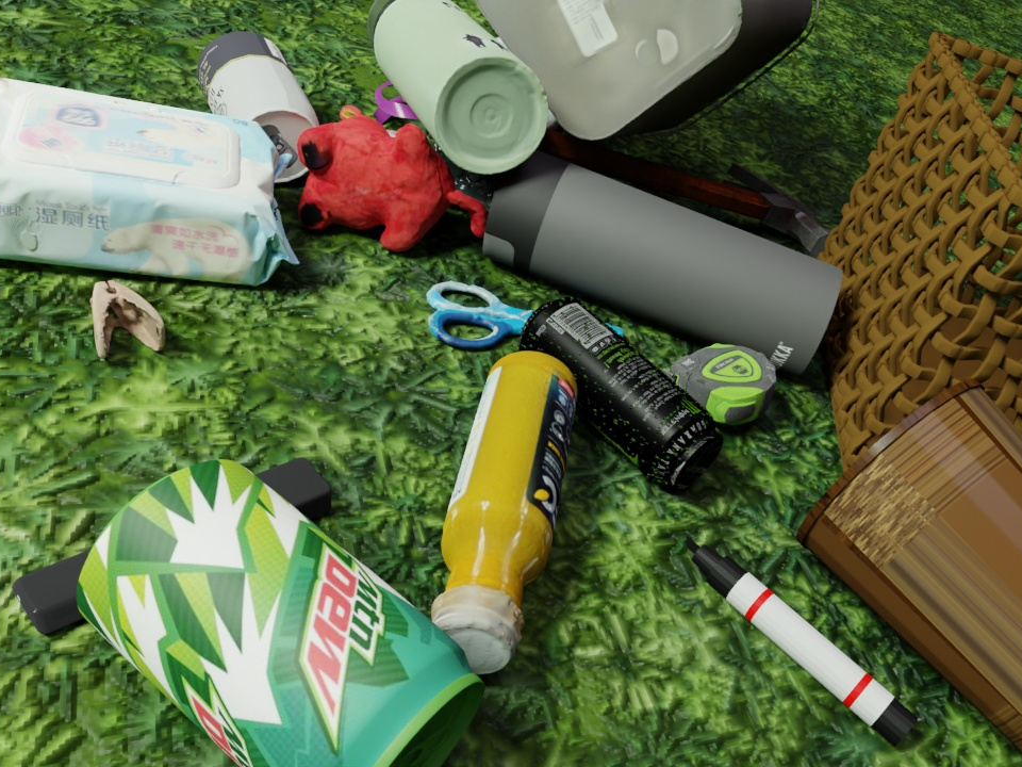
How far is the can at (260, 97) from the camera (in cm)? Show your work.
Edges: (219, 35), (299, 178)
Actual size: about 11.6 cm
Size in pixels = sqrt((299 - 219)^2 + (178 - 35)^2) = 164 px
Focal length: about 980 px
Depth = focal length * actual size / size in pixels = 980 * 11.6 / 164 = 69.3 cm
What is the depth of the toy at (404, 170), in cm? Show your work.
Edges: (300, 159), (486, 209)
Actual size: about 13.3 cm
Size in pixels = sqrt((486 - 300)^2 + (209 - 159)^2) = 193 px
Depth = focal length * actual size / size in pixels = 980 * 13.3 / 193 = 67.5 cm
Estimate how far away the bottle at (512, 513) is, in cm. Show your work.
Edges: (535, 352), (472, 669)
Actual size: about 16.4 cm
Size in pixels = sqrt((535 - 472)^2 + (669 - 352)^2) = 323 px
Depth = focal length * actual size / size in pixels = 980 * 16.4 / 323 = 49.8 cm
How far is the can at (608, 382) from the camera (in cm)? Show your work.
Edges: (535, 310), (705, 471)
Actual size: about 14.1 cm
Size in pixels = sqrt((705 - 535)^2 + (471 - 310)^2) = 234 px
Depth = focal length * actual size / size in pixels = 980 * 14.1 / 234 = 59.1 cm
